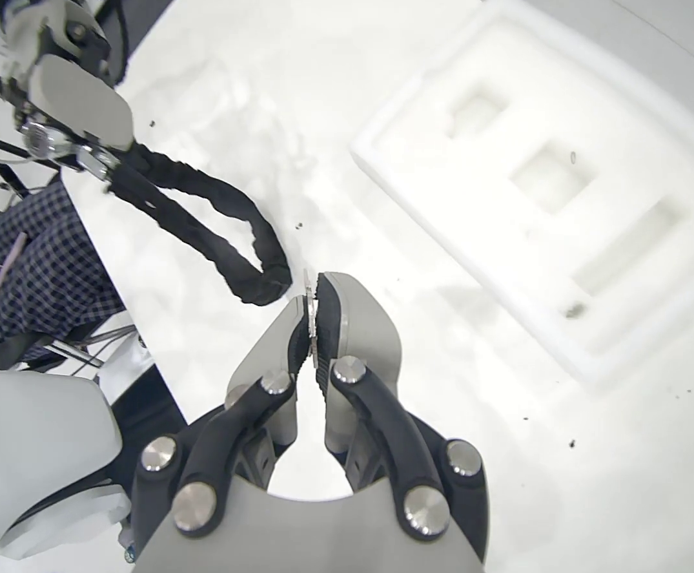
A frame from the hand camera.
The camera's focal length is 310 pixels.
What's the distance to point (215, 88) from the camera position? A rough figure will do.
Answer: 43cm
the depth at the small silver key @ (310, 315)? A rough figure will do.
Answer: 11cm
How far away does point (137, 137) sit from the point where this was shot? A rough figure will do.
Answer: 47cm
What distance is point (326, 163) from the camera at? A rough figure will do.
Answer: 37cm
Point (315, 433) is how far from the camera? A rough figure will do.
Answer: 35cm
